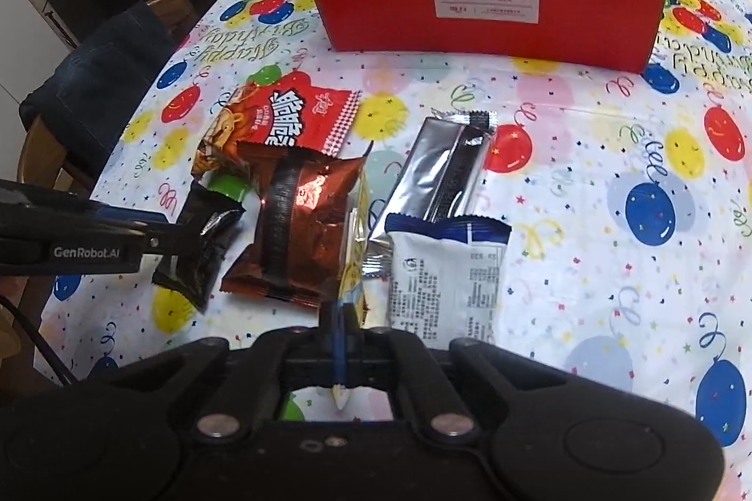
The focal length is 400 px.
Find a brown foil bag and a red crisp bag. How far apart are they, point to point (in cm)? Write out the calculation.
Brown foil bag: pixel (291, 261), depth ≈ 20.4 cm
Red crisp bag: pixel (288, 112), depth ≈ 28.4 cm
Gap across the image ≈ 10.1 cm
Depth gap = 28.4 − 20.4 = 8.0 cm
Straight-line distance = √(gap across the image² + depth gap²) = √(10.1² + 8.0²) = 12.9 cm
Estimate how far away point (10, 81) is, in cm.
128.6
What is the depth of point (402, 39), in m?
0.310
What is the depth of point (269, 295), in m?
0.226
